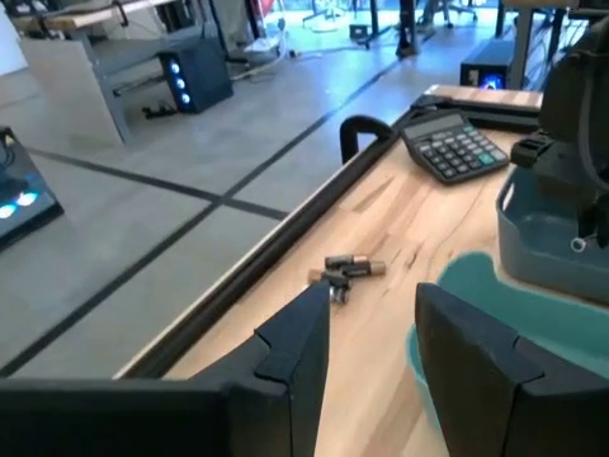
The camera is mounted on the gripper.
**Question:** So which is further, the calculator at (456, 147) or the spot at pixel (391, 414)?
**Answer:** The calculator at (456, 147).

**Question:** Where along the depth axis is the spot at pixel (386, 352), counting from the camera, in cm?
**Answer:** 37.0 cm.

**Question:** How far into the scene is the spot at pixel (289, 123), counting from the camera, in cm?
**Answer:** 291.7 cm.

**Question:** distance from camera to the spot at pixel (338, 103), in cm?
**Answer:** 308.4 cm.

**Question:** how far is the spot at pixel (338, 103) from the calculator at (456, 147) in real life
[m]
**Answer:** 2.606 m.

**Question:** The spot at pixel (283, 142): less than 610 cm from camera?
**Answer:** Yes.

